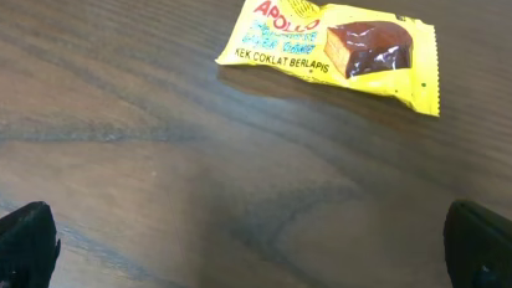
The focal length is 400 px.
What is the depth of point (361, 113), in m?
0.207
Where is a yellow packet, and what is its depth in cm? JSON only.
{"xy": [364, 50], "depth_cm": 19.5}
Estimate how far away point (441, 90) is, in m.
0.221
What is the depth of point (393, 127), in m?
0.206
